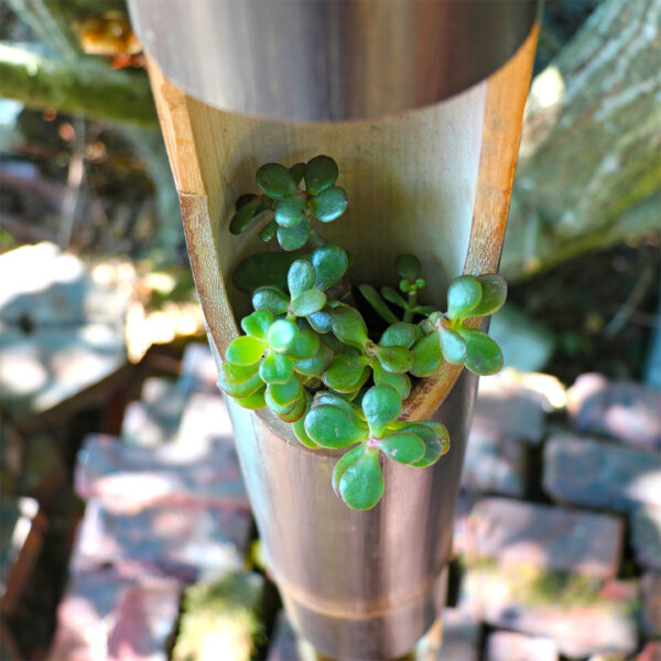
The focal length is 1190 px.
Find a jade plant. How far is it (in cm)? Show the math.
Position in the image: (337, 340)
Opposite edges: (258, 172), (416, 466)
Size in pixels = √((416 − 258)² + (466 − 172)²) = 334 px
True size ≈ 10.1 cm
Depth = focal length × true size / size in pixels = 1190 × 10.1 / 334 = 36.0 cm
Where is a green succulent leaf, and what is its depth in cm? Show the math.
Position in the image: (263, 271)
Opposite edges: (233, 281), (302, 256)
Size in pixels = √((302 − 233)² + (281 − 256)²) = 73 px
True size ≈ 2.4 cm
Depth = focal length × true size / size in pixels = 1190 × 2.4 / 73 = 39.1 cm
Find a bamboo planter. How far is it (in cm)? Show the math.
Position in the image: (382, 220)
Opposite edges: (351, 657), (360, 123)
Size in pixels = √((360 − 351)² + (657 − 123)²) = 534 px
True size ≈ 17.7 cm
Depth = focal length × true size / size in pixels = 1190 × 17.7 / 534 = 39.4 cm
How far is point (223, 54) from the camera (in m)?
0.29
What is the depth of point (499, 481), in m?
0.62
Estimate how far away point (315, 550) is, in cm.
42.9
